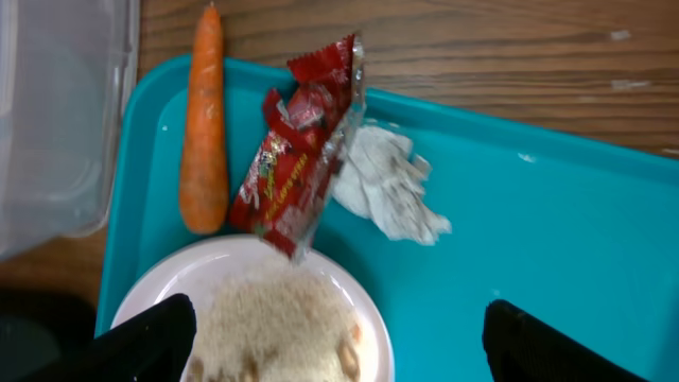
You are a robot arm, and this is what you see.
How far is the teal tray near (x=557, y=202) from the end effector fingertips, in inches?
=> 8.4 in
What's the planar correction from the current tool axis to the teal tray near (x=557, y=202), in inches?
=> right by 6.1 in, then down by 1.6 in
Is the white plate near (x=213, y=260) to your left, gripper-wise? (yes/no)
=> yes
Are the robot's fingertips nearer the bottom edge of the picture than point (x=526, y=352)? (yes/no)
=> no
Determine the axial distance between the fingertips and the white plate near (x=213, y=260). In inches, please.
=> 4.3 in
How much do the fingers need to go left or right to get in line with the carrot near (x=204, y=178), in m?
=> left by 0.078 m
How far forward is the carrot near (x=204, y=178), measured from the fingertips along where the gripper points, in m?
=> 0.110 m
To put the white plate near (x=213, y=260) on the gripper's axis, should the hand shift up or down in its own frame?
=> down
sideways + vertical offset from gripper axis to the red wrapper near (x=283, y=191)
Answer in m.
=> left by 0.034 m, then down by 0.022 m
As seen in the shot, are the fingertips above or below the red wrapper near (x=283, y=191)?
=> below
